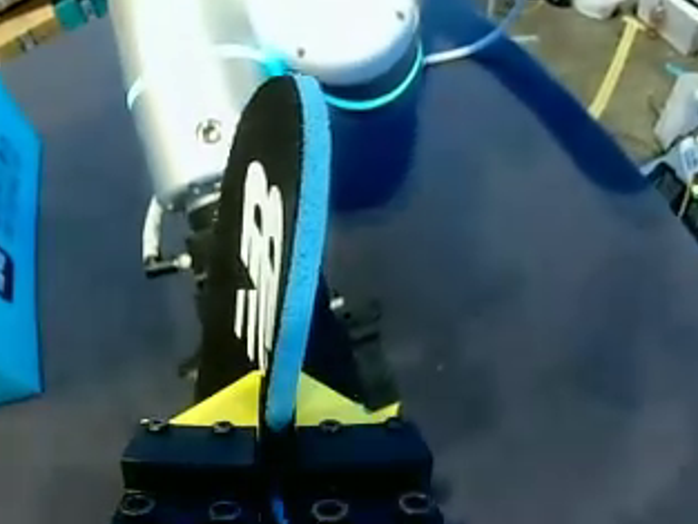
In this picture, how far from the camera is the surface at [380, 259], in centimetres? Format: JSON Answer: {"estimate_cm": 42}
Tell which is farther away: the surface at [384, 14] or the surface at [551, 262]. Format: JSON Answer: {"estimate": "surface at [551, 262]"}
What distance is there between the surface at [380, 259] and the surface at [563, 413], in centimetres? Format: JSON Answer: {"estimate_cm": 21}
